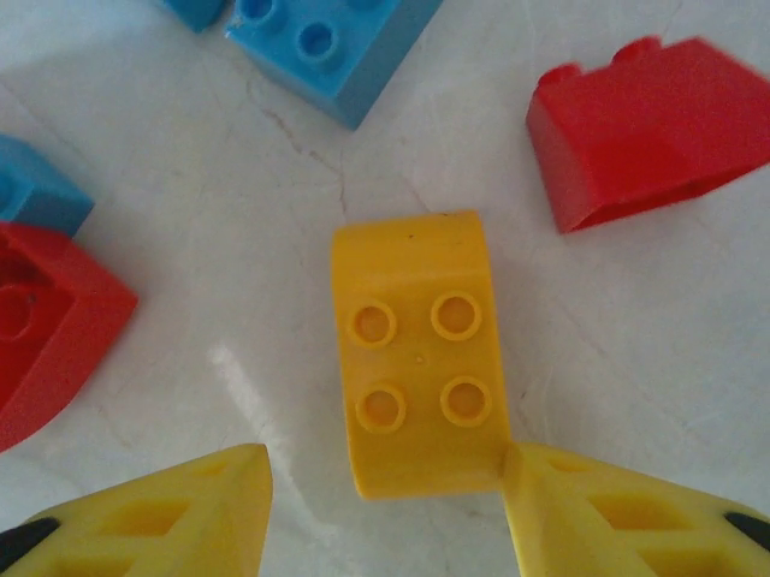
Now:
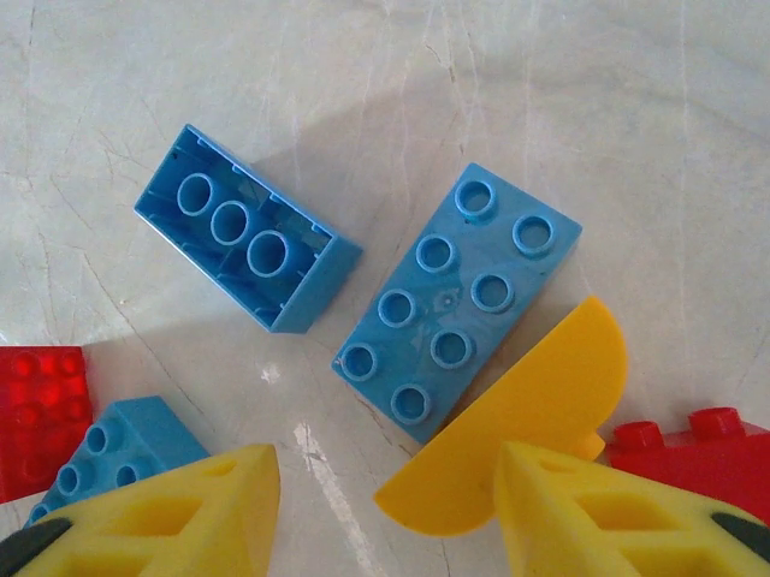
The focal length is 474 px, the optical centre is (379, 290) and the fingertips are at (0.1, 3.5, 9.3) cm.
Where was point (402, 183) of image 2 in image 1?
out of view
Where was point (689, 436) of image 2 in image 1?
[608, 65]
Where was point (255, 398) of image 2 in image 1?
[144, 126]
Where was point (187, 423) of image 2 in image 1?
[62, 168]
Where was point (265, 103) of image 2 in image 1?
out of view
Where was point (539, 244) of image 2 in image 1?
out of view
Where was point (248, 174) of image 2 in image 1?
out of view
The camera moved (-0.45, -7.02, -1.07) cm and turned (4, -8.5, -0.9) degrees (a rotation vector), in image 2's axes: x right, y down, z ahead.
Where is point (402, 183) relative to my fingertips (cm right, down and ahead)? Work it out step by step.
In image 1: out of view, so can't triangulate
Depth by eye ~ 14.2 cm
Right of the camera = (x - centre x) * depth / focal length = (402 - 379) * 14.2 / 474 = 0.7 cm
Down from the camera = (y - centre y) * depth / focal length = (183 - 290) * 14.2 / 474 = -3.2 cm
Offset = (right, down, depth) - fingertips = (0.7, -3.2, 14.2) - (0.1, 3.5, 9.3) = (0.6, -6.7, 4.9) cm
Between the fingers? no
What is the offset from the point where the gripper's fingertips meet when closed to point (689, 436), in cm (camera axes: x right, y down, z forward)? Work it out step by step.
In image 1: (608, 65)
Lens distortion: small
Without the rotation = (608, 65) rotated by (-4, 8.5, 0.9) degrees = (697, 91)
Parallax in y = 91 - 436 = -345 px
Pixels from centre = 91 - 290 = -199 px
Depth = (focal length * move down - pixels from centre * move ahead) / parallax = (474 * (-7.02) - (-199) * (-1.07)) / (-345) = (-3327.48 - 212.93) / (-345) = -3540.41 / (-345) = 10.3 cm
Right of the camera = (x - centre x) * depth / focal length = (689 - 379) * 10.3 / 474 = 6.7 cm
Down from the camera = (y - centre y) * depth / focal length = (436 - 290) * 10.3 / 474 = 3.2 cm
Offset = (right, down, depth) - fingertips = (6.7, 3.2, 10.3) - (0.1, 3.5, 9.3) = (6.6, -0.3, 1.0) cm
Between the fingers? no
